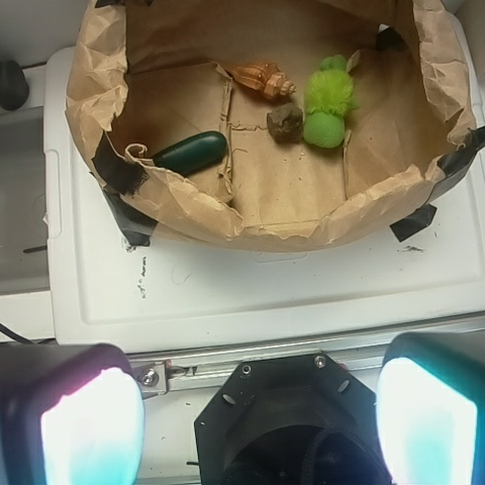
Q: How far is the small grey-brown rock from me, looking through this camera (mm)? Answer in JSON.
A: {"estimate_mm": 275}
Q: What's the range from the camera to the shell (mm)? Answer in JSON.
A: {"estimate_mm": 282}
Q: Does the small grey-brown rock stretch wider than 20 mm? Answer in JSON.
A: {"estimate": true}
